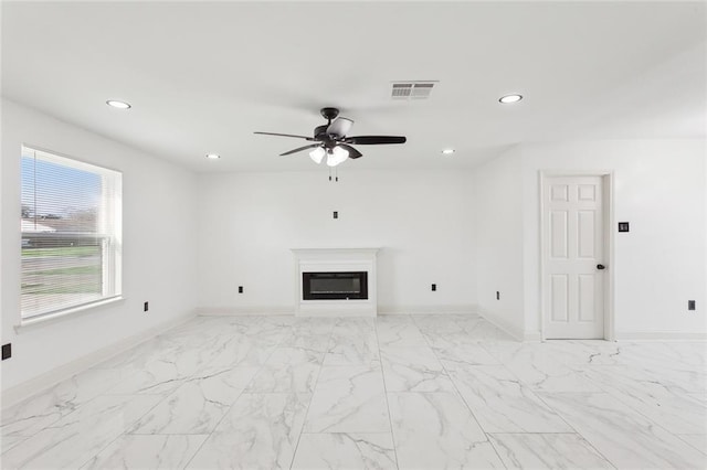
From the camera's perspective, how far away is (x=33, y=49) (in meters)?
1.81

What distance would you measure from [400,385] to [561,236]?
108 inches

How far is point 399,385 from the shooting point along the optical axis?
2693mm

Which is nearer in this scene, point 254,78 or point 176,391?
point 254,78

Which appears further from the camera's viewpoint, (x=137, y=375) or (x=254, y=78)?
(x=137, y=375)

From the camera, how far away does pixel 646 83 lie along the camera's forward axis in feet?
7.61

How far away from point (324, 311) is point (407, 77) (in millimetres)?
3887

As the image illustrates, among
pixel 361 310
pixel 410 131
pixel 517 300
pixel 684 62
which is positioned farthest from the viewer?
pixel 361 310

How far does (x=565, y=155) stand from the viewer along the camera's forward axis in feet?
12.5

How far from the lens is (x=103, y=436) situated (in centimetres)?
203

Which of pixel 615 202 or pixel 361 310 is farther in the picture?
pixel 361 310

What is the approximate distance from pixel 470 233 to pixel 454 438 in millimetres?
3815

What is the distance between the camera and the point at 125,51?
1846 millimetres

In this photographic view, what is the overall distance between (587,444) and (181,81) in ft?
11.8

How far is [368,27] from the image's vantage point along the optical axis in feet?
5.45

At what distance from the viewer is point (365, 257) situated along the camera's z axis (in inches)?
205

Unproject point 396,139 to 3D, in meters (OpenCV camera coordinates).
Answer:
(0.37, -0.83, 2.69)

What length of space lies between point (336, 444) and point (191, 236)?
435 cm

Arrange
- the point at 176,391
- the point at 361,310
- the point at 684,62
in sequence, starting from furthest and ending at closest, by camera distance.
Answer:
the point at 361,310
the point at 176,391
the point at 684,62

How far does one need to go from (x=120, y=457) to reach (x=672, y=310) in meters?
5.60

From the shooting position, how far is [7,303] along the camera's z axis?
2.44 meters

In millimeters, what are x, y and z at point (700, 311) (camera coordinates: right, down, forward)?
(4217, 932, 3781)

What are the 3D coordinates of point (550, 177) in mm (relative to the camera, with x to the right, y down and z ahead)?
(2433, -716, 3844)
